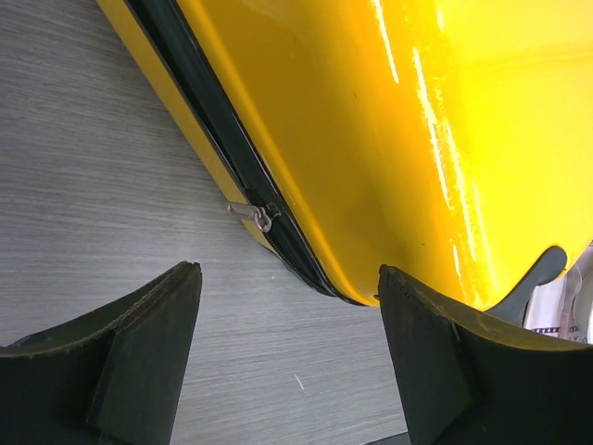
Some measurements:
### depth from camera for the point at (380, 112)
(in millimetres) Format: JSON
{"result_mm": 134}

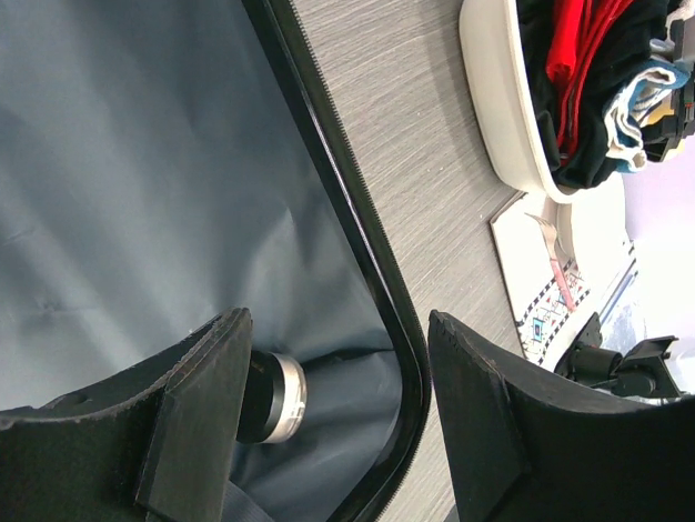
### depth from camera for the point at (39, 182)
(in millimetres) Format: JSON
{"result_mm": 229}

